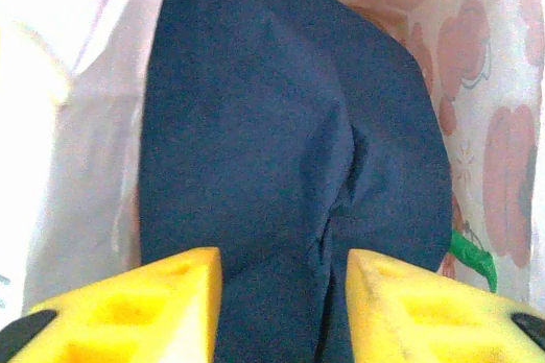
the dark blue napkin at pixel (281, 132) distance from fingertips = 58mm.
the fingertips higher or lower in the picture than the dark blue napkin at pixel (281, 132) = Lower.
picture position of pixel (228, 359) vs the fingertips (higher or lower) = Lower.
